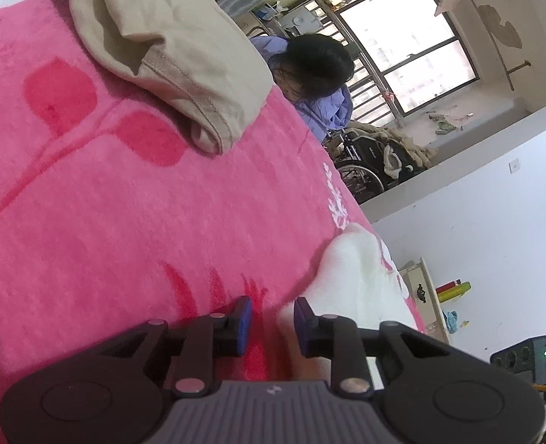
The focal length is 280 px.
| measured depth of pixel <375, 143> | 183.6 cm |
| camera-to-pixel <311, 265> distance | 25.6 cm |
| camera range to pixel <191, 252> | 13.5 cm |
